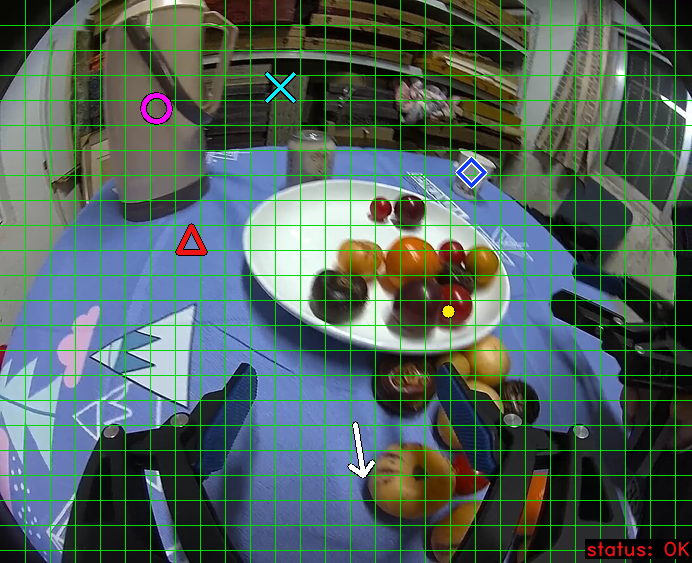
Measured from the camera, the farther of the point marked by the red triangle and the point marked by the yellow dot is the point marked by the red triangle.
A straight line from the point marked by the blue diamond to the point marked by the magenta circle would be 50.4 centimeters long.
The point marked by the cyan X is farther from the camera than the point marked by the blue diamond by 51.9 centimeters.
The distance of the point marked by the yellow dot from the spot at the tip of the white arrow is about 13.1 centimeters.
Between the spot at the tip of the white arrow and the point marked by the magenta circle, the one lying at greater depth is the point marked by the magenta circle.
